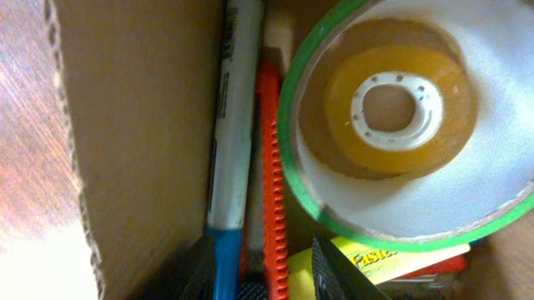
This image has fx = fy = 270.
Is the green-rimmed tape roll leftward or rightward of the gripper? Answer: right
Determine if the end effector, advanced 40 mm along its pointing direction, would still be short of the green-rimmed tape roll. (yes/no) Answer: No.
